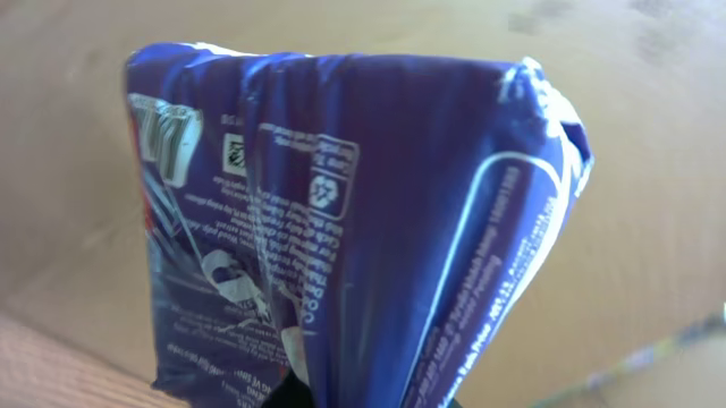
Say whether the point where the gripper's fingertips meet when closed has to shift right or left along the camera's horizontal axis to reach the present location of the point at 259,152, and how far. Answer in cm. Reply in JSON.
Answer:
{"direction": "left", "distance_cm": 2.0}

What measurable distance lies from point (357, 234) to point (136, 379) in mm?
446

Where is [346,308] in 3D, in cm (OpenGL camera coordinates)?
(-0.2, -1.9, -6.5)

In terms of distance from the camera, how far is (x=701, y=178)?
1.325 feet

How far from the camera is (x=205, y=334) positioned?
0.352 feet

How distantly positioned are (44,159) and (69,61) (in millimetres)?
83

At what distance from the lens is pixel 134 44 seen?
252mm

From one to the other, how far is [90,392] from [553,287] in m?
0.522

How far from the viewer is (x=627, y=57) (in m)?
0.314

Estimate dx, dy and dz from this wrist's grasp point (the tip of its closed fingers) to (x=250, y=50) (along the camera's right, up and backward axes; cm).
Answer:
(-7.9, 14.4, -16.9)

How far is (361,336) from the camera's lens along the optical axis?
0.209ft

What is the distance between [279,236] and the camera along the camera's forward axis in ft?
0.246

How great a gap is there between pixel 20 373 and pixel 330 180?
1.310 ft

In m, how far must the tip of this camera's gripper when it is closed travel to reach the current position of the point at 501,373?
0.561

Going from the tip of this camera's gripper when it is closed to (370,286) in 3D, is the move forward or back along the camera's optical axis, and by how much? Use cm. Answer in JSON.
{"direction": "back", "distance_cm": 3.1}

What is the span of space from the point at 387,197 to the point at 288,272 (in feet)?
0.089

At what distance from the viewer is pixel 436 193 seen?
0.059 metres

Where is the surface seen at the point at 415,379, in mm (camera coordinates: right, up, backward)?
(9, -30, -62)

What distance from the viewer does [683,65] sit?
1.072 feet

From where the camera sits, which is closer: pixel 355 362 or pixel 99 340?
pixel 355 362

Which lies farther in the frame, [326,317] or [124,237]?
[124,237]

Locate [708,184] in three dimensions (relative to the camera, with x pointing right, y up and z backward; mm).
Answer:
(393, 20, -411)

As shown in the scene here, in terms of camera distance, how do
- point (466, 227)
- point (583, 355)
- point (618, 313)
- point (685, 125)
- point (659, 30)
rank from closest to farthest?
point (466, 227), point (659, 30), point (685, 125), point (618, 313), point (583, 355)

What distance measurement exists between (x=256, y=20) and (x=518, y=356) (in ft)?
1.804

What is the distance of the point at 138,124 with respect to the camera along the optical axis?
91 millimetres

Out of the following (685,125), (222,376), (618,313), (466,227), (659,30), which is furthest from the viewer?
(618,313)

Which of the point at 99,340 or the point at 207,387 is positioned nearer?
the point at 207,387
